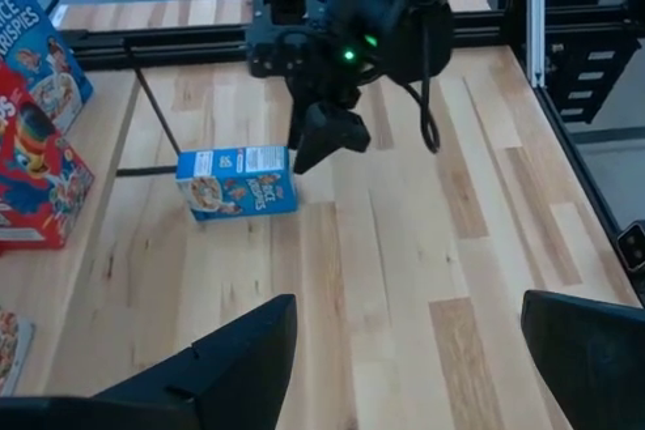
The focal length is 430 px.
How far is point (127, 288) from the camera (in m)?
0.459
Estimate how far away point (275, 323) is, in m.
0.087
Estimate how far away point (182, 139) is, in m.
0.583
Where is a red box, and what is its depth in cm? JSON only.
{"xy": [18, 174], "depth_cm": 26.8}
